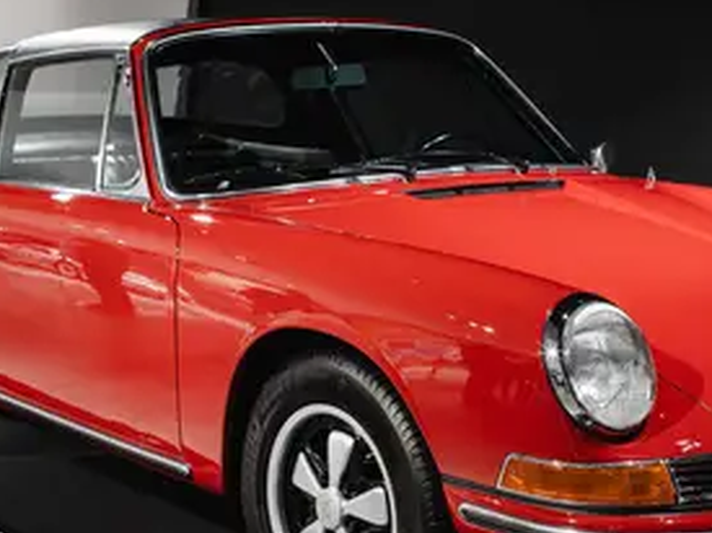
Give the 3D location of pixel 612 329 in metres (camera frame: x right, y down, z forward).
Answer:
(0.41, 0.10, 2.14)

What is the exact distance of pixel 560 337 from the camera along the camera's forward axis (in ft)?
6.97

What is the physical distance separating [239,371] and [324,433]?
8.8 inches

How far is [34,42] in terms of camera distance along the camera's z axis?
3.72 metres

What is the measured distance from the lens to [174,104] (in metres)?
3.27

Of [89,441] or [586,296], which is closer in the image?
[586,296]

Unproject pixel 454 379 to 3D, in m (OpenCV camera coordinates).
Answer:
(0.16, 0.18, 2.20)

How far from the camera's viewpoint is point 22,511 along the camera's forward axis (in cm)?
340

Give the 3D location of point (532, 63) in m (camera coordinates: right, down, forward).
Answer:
(0.79, -0.91, 6.05)

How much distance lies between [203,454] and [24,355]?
2.51ft

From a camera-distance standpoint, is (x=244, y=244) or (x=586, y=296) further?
(x=244, y=244)

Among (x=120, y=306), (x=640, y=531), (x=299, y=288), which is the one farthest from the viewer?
(x=120, y=306)

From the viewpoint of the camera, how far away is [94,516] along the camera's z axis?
333 cm

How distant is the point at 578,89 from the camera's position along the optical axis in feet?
19.3

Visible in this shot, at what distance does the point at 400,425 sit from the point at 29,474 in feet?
5.62

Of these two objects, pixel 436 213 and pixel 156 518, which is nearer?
pixel 436 213

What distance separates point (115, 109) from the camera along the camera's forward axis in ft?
10.6

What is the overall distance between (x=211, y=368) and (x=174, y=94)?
847mm

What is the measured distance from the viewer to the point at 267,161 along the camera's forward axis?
3146mm

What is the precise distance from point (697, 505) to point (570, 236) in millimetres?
744

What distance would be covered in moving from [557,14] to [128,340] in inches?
138

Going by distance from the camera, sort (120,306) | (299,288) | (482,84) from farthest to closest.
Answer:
(482,84), (120,306), (299,288)

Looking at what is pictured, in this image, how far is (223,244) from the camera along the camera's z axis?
8.91 ft
